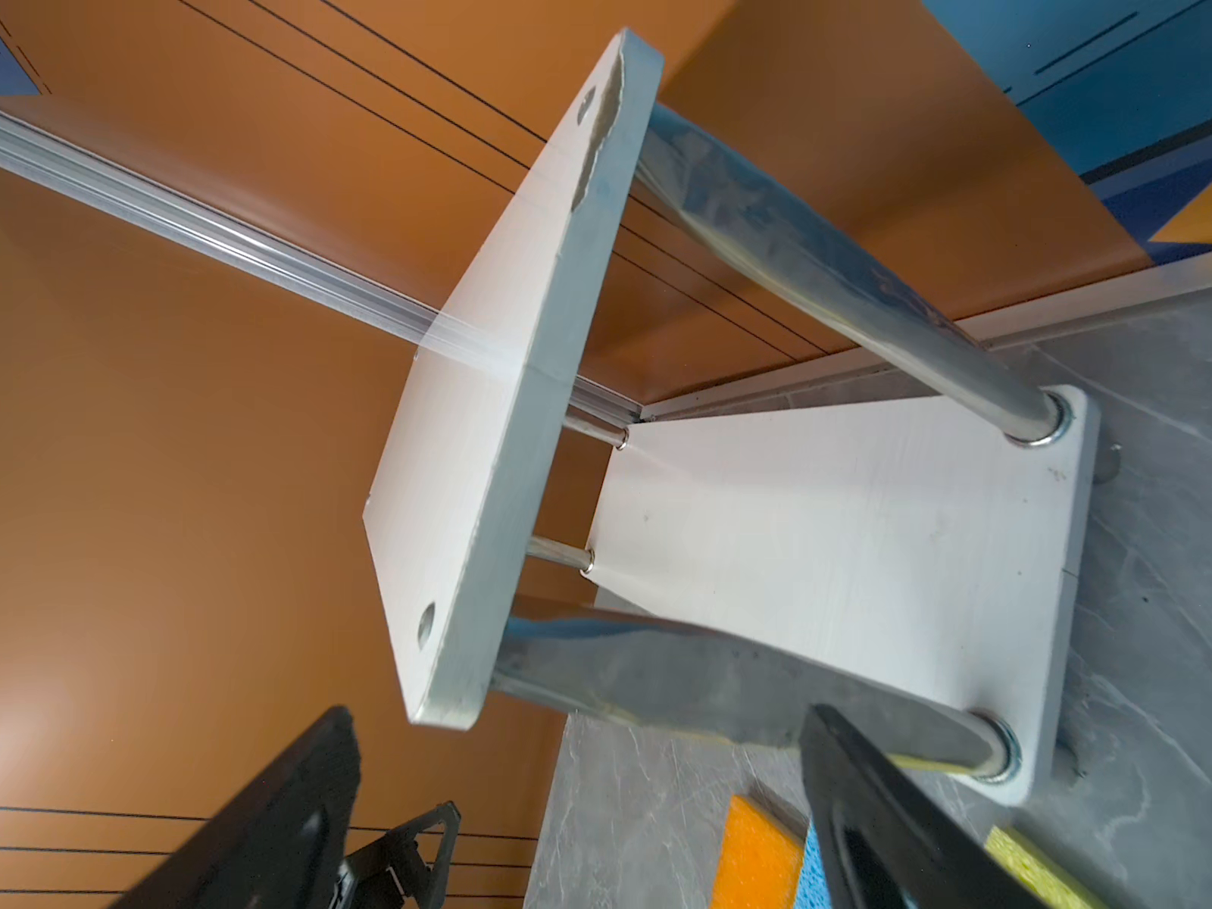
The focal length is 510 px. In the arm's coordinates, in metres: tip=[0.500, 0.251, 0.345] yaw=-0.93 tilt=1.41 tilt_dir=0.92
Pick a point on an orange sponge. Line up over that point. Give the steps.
Orange sponge: pixel (758, 869)
Where the gripper would land: (1181, 851)
Gap right in the image ≈ -0.256 m
Gap up in the image ≈ 0.025 m, ignoring height (the point only appears below the landing spot because of the viewpoint)
Image right, in the arm's axes = (cos(yaw), sin(yaw)) = (cos(-0.93), sin(-0.93)) = (0.598, -0.802)
Image up, in the arm's axes = (-sin(yaw), cos(yaw)) = (0.802, 0.598)
Move = gap right × image right + gap up × image up = -0.256 × (0.598, -0.802) + 0.025 × (0.802, 0.598) = (-0.133, 0.220) m
Goal = tip + move = (0.500, 0.251) + (-0.133, 0.220) = (0.367, 0.471) m
Distance to move = √((-0.133)² + 0.220²) = 0.257 m
Lined up to begin with (within 0.02 m)? 0.257 ≥ 0.02, so no
